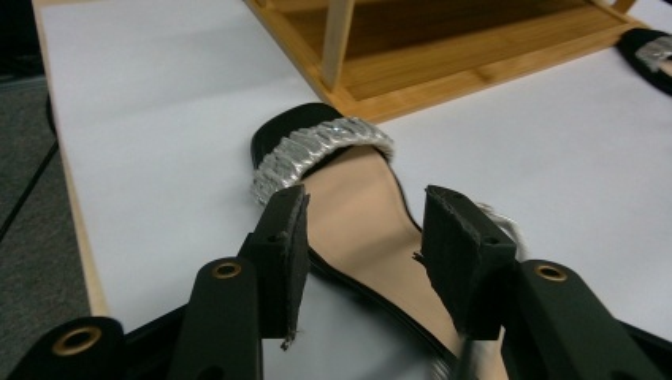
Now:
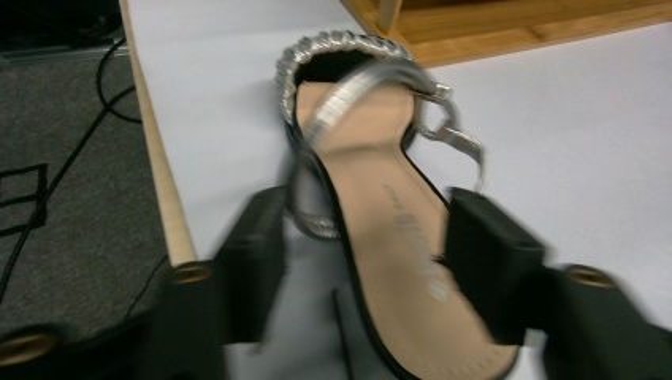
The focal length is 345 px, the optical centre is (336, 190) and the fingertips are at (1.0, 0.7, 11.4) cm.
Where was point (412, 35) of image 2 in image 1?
[359, 88]
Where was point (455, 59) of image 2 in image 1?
[403, 112]
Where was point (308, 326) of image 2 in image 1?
out of view
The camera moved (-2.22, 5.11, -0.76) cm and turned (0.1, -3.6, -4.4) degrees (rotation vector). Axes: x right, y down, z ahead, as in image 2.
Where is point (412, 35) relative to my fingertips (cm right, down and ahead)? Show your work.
Match in image 1: (359, 88)
Lens distortion: small
Corrected for the turn = (359, 88) rotated by (-0.1, 3.6, 4.4) degrees = (389, 91)
Disparity in y = 91 - 35 = 56 px
Pixels from centre = 91 - 190 = -99 px
Depth = (focal length × move down - pixels from centre × move ahead) / disparity = (345 × 5.11 - (-99) × (-0.76)) / 56 = (1762.95 - 75.24) / 56 = 1687.71 / 56 = 30.1 cm
Right of the camera ≈ 6.7 cm
Down from the camera ≈ -13.6 cm
From the fingertips = (right, down, depth) - fingertips = (6.7, -13.6, 30.1) - (1.0, 0.7, 11.4) = (5.7, -14.3, 18.7) cm
Between the fingers? no
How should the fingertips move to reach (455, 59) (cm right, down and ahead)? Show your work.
Match in image 1: (403, 112)
Lens distortion: small
Corrected for the turn = (403, 112) rotated by (-0.1, 3.6, 4.4) degrees = (432, 118)
Disparity in y = 118 - 59 = 59 px
Pixels from centre = 118 - 190 = -72 px
Depth = (focal length × move down - pixels from centre × move ahead) / disparity = (345 × 5.11 - (-72) × (-0.76)) / 59 = (1762.95 - 54.72) / 59 = 1708.23 / 59 = 29.0 cm
Right of the camera = (x - centre x) × depth / focal length = (455 - 336) × 29.0 / 345 = 10.0 cm
Down from the camera = (y - centre y) × depth / focal length = (59 - 190) × 29.0 / 345 = -11.0 cm
From the fingertips = (right, down, depth) - fingertips = (10.0, -11.0, 29.0) - (1.0, 0.7, 11.4) = (9.0, -11.7, 17.6) cm
Between the fingers? no
